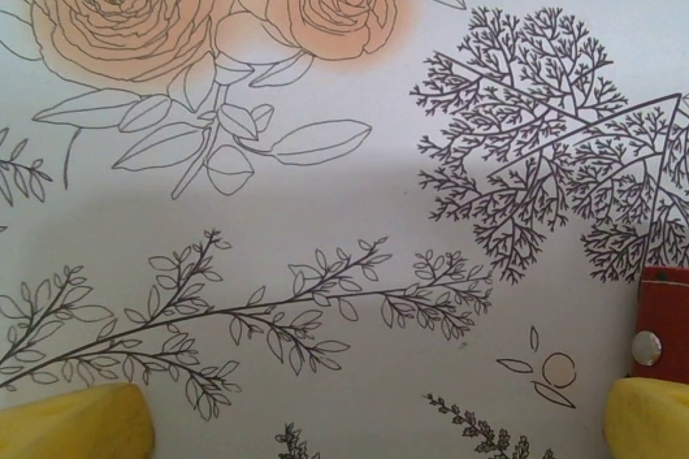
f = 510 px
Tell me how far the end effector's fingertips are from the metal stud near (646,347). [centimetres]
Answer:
Approximately 5.0 cm.
